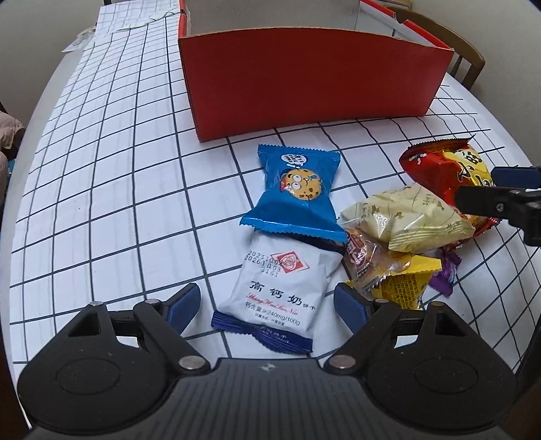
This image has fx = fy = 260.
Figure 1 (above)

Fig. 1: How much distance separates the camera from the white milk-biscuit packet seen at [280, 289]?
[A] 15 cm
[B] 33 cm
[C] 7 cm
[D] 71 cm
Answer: [A] 15 cm
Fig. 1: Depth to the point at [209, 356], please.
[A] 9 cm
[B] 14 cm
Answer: [B] 14 cm
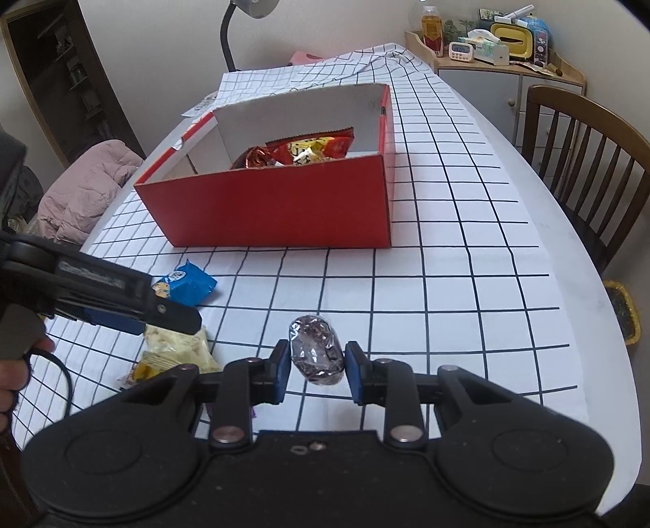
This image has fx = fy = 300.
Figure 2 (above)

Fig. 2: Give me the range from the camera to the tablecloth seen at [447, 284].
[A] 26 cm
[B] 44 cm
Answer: [A] 26 cm
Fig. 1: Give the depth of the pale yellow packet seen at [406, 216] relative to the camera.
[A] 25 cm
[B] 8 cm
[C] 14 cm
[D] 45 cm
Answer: [C] 14 cm
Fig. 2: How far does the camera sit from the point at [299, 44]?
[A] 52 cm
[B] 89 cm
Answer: [B] 89 cm
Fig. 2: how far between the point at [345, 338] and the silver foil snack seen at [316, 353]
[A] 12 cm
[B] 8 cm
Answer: [A] 12 cm
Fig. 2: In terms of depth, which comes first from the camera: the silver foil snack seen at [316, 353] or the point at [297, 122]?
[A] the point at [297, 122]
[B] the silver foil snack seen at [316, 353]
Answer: [B] the silver foil snack seen at [316, 353]
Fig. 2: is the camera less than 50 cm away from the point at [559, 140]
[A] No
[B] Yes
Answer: [A] No
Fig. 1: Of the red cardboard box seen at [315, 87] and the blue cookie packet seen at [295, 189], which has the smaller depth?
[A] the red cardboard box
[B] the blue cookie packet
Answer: [B] the blue cookie packet
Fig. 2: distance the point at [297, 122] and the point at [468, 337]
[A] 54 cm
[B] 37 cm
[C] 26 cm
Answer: [B] 37 cm
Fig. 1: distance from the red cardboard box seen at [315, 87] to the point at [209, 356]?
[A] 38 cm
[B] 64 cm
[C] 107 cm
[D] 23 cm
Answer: [D] 23 cm
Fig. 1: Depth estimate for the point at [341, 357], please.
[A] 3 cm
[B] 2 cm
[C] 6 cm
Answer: [C] 6 cm
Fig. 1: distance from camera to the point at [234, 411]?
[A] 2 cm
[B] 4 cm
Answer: [B] 4 cm
